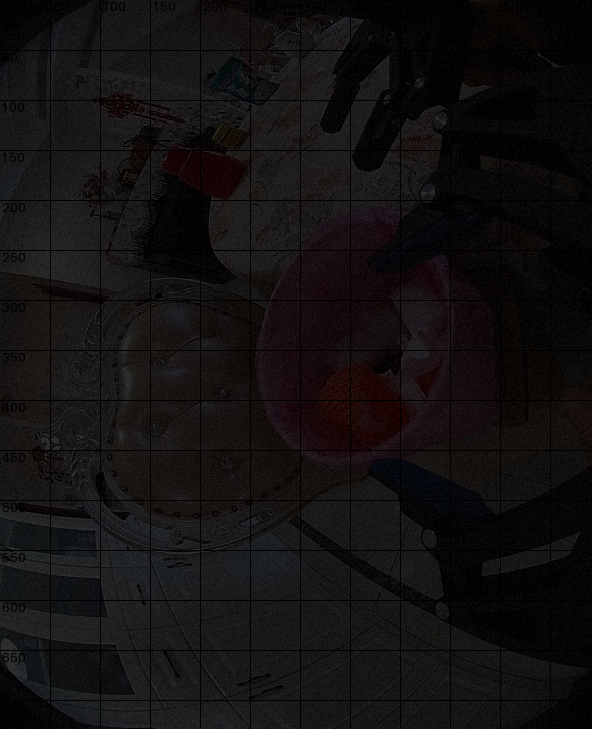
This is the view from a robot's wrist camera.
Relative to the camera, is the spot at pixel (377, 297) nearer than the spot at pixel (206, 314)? Yep
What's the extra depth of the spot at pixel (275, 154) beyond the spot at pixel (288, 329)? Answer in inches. 6.5 in behind.
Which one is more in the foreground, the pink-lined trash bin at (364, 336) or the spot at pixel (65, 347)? Pretty sure it's the pink-lined trash bin at (364, 336).
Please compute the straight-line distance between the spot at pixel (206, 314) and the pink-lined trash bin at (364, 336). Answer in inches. The distance is about 13.4 in.
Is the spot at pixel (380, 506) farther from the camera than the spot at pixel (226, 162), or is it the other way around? The spot at pixel (380, 506) sits farther back.
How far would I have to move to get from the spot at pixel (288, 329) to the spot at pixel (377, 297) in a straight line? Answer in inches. The distance is about 5.2 in.
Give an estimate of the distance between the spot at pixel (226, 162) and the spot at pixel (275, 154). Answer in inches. Estimated: 8.0 in.
